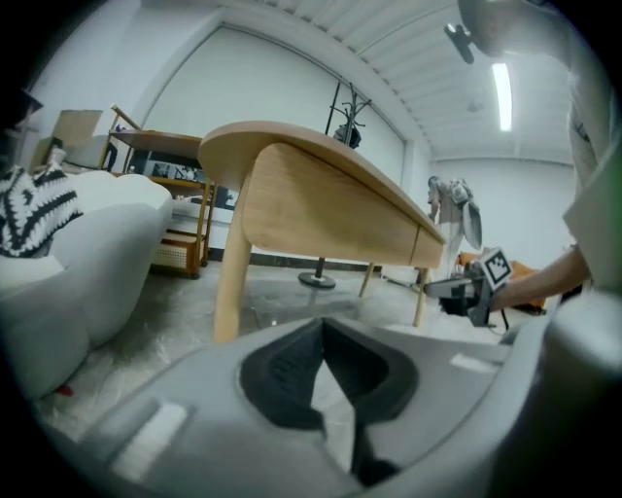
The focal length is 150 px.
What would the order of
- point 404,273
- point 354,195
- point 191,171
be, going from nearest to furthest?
point 354,195 < point 191,171 < point 404,273

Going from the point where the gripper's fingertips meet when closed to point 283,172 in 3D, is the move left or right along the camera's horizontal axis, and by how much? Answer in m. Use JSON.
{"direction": "left", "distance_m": 0.047}

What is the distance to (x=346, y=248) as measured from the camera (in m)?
0.230

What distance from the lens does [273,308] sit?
0.562 m

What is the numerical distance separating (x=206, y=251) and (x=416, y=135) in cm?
366.7

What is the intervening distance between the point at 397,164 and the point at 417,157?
561mm

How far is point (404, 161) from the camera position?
7.733ft

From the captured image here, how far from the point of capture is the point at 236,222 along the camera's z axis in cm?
16.1

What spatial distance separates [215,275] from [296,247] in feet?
2.432

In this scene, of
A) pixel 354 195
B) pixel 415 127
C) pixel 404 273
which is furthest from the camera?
pixel 415 127

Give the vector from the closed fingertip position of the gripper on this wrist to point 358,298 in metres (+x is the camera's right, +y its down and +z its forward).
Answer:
(0.251, 0.285, 0.783)

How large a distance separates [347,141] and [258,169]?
1181 millimetres

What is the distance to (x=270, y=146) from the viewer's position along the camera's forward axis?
5.43 inches

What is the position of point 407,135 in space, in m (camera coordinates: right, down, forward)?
(1.732, -2.120, 2.170)

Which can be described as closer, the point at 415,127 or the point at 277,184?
the point at 277,184

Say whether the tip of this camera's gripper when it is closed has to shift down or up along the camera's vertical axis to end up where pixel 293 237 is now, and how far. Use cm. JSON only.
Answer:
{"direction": "up", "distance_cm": 6.3}

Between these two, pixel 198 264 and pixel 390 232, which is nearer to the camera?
pixel 390 232

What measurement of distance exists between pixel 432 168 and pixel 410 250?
12.597 ft

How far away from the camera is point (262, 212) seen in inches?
6.08

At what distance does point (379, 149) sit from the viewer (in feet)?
6.408

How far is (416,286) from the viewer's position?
1.425 m

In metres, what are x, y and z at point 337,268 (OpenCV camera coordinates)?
(0.223, 0.262, 1.611)

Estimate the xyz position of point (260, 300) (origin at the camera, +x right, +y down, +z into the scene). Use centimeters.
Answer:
(-25.0, 24.1, 60.1)

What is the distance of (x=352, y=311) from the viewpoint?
698 mm

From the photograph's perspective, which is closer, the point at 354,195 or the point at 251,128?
the point at 251,128

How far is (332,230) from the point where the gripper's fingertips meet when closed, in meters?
0.124

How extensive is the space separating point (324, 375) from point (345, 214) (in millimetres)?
406
